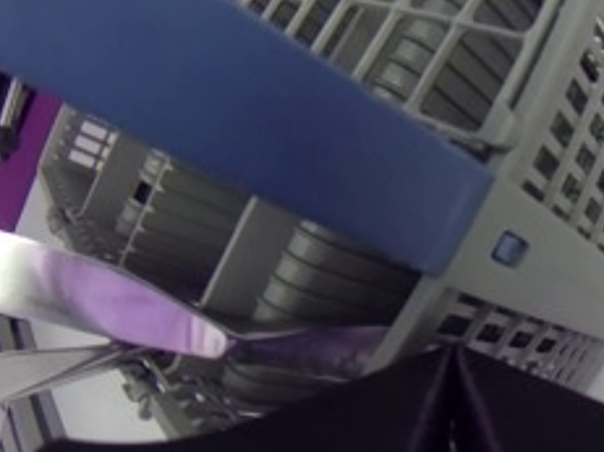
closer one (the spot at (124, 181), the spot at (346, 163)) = the spot at (346, 163)
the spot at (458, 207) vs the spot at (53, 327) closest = the spot at (458, 207)
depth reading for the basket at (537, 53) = 0.082 m
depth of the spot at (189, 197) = 0.169 m
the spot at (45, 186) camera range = 0.228 m
